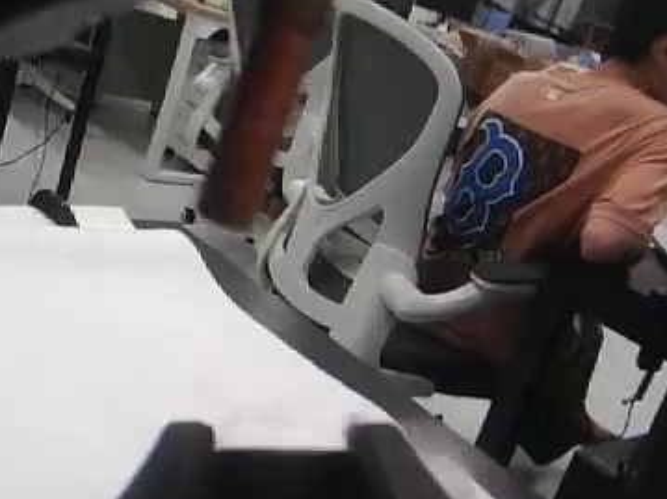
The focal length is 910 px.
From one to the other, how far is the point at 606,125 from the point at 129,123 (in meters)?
3.39

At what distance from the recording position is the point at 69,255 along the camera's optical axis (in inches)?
29.75

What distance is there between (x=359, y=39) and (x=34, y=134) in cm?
208.1

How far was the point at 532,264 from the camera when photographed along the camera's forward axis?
158.6 centimetres

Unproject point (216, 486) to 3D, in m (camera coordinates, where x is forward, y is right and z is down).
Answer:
(0.102, -0.013, 0.027)

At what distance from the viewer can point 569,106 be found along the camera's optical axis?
1607 mm

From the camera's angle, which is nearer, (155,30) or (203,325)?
(203,325)

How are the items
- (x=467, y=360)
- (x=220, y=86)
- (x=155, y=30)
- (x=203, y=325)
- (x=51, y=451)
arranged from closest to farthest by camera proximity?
(x=51, y=451) → (x=203, y=325) → (x=467, y=360) → (x=220, y=86) → (x=155, y=30)

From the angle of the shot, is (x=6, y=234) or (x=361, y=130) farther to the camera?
(x=361, y=130)

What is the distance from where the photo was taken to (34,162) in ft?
10.50

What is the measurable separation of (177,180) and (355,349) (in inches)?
94.53

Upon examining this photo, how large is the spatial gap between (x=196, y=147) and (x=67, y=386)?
2749mm

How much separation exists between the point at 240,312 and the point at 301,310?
39.86 inches

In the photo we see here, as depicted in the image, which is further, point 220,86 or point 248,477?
point 220,86

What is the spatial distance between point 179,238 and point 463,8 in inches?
216.33

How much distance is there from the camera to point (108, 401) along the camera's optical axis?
558 mm

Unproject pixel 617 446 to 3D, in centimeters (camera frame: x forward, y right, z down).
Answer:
(178.7, 53.9, 37.4)

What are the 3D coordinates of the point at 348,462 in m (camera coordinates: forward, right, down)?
(0.106, 0.002, 0.025)

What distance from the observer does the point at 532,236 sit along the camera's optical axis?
1566mm

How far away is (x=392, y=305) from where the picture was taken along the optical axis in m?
1.61

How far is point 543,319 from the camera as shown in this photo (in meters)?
1.50

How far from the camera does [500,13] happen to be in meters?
6.16

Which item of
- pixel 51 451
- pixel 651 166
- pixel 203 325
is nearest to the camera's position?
pixel 51 451
